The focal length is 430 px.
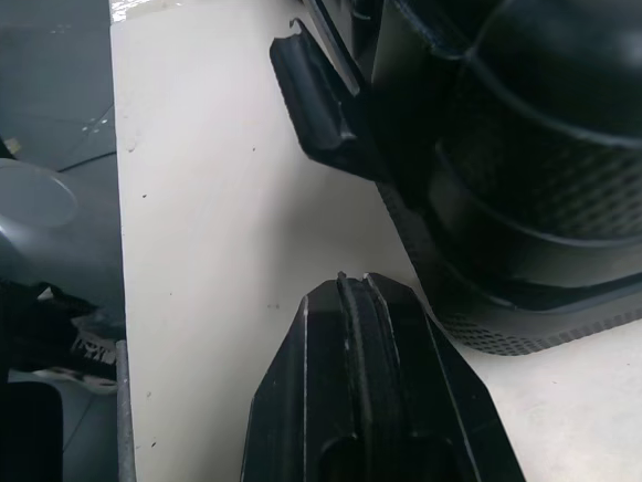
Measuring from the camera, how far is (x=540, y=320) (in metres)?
0.066

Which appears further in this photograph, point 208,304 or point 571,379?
point 208,304

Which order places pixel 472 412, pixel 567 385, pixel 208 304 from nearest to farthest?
pixel 472 412 < pixel 567 385 < pixel 208 304

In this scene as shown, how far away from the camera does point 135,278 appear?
11.6 centimetres

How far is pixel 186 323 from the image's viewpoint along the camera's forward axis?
0.104 metres

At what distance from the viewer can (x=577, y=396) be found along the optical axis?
8.2 cm

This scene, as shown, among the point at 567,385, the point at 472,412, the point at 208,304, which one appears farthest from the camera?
the point at 208,304

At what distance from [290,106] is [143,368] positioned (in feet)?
0.222

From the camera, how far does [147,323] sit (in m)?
0.106

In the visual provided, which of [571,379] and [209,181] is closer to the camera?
[571,379]

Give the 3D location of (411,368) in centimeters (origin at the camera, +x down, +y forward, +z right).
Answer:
(1.9, 6.3, 1.3)

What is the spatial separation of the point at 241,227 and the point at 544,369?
0.264 ft

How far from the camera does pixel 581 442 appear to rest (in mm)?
76

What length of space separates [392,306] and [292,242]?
0.142 ft

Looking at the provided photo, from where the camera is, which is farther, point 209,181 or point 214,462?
point 209,181

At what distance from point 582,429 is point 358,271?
5.3cm

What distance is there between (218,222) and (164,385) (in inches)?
1.75

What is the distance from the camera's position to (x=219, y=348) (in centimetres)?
9.9

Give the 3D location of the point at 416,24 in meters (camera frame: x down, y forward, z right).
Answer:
(-0.030, 0.060, 0.013)

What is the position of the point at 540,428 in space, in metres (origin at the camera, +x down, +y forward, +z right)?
(0.035, 0.078, 0.041)

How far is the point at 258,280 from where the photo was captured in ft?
0.351

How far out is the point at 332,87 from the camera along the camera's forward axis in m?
0.070
